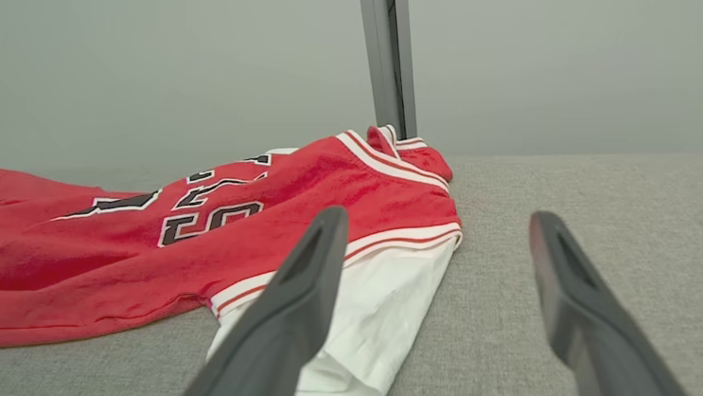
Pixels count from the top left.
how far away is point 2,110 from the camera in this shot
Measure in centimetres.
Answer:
90.2 cm
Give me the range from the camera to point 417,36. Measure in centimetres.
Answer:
65.3 cm
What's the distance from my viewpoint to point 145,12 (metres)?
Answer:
0.740 m
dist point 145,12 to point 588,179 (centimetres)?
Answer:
67.3 cm
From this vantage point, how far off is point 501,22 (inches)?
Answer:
24.0 in
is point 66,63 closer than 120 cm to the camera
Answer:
Yes
